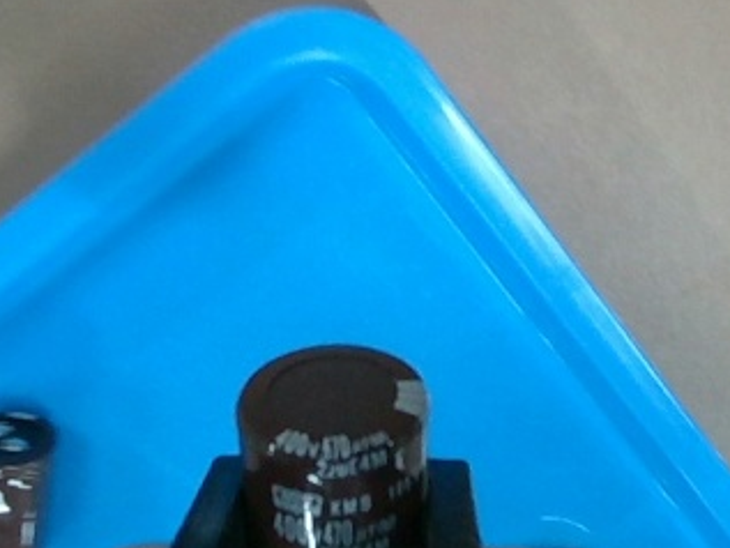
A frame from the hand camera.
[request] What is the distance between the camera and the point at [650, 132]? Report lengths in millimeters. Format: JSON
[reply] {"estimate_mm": 276}
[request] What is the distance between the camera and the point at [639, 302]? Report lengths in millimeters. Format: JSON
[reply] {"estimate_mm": 300}
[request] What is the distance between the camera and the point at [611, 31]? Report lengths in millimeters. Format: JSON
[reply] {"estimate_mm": 263}
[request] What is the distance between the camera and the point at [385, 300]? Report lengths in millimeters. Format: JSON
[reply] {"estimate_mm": 290}
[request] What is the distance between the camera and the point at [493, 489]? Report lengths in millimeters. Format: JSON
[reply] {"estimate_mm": 322}
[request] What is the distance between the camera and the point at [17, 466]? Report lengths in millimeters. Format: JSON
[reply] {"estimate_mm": 281}
